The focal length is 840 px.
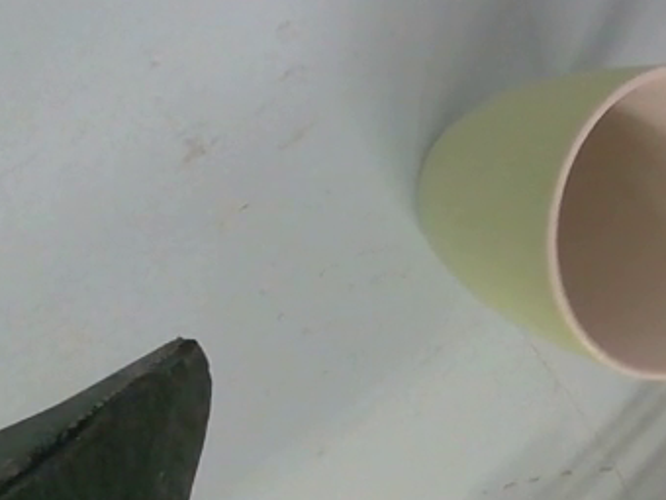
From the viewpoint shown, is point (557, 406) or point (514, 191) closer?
point (514, 191)

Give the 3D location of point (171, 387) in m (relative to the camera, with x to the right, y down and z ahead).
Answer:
(-0.024, 0.021, 0.134)

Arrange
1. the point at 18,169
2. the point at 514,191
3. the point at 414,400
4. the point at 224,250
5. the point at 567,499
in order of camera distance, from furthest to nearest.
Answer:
the point at 567,499 > the point at 414,400 > the point at 224,250 > the point at 18,169 > the point at 514,191

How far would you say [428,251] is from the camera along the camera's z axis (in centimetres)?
29.5

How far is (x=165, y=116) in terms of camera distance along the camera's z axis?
262 mm

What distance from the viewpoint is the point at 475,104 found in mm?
292

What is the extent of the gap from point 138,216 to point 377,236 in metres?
0.077

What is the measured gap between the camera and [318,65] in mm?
274

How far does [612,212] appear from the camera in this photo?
0.868ft

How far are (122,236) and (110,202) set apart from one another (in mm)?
10

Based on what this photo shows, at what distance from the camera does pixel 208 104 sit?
265mm

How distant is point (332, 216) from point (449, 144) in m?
0.046

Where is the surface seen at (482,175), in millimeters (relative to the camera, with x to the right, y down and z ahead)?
(42, -21, 233)

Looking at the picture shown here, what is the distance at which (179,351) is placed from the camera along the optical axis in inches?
5.62

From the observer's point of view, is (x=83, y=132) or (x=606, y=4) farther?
(x=606, y=4)

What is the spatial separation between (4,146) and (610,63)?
0.679ft

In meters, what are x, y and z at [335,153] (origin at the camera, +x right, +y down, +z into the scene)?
(0.002, -0.031, 0.280)

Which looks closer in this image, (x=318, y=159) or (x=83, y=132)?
(x=83, y=132)

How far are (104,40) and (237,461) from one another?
0.138 metres

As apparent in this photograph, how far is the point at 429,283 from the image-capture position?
29.7cm

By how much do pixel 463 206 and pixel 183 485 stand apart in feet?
0.436

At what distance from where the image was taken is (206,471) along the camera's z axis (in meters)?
0.281

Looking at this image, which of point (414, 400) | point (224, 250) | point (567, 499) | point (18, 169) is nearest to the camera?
point (18, 169)
